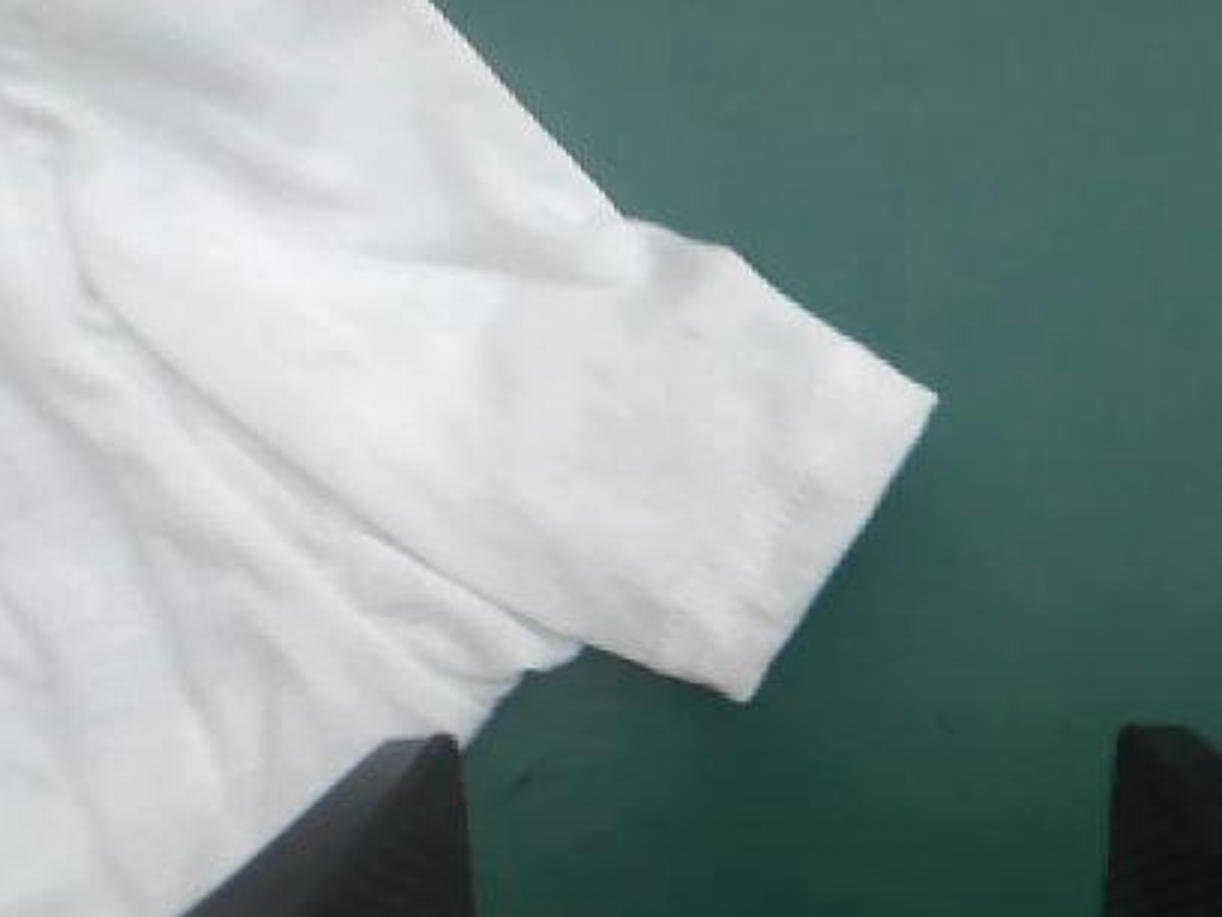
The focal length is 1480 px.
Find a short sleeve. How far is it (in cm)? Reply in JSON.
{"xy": [558, 397], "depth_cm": 25.2}
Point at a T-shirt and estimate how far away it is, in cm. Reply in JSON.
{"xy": [259, 406], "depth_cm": 25.4}
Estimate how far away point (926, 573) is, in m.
0.27
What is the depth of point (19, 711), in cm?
25.9
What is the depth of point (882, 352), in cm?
26.7
